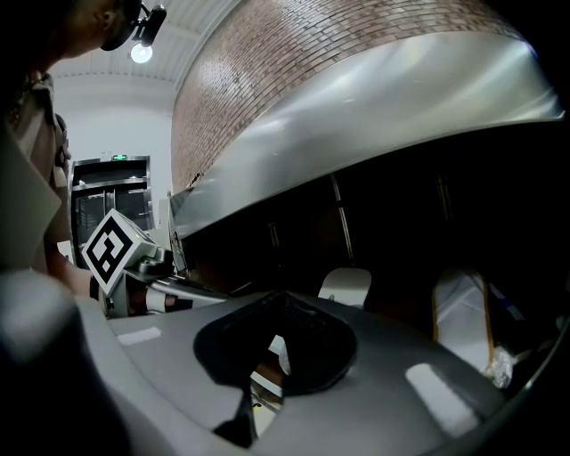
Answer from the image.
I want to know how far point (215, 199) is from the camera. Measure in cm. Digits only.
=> 17.6
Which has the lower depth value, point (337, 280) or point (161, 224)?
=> point (337, 280)
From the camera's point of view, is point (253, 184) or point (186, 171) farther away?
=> point (186, 171)
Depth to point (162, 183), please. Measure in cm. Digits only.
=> 244.4
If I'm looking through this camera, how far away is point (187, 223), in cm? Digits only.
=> 27.8
